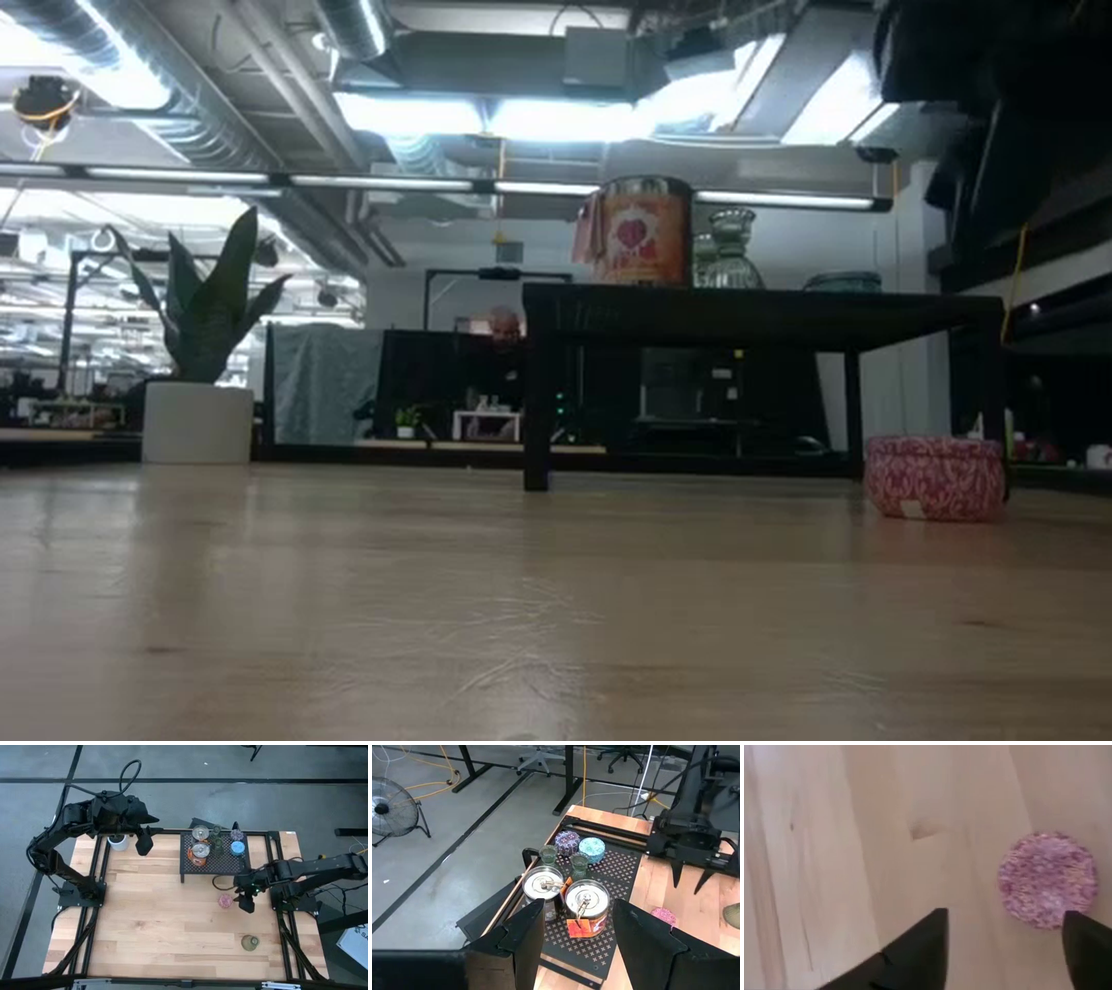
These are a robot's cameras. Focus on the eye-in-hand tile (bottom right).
**Question:** gap between jaw tips and the pink speckled holder at column 1049, row 880?
**Answer:** 10.6 cm.

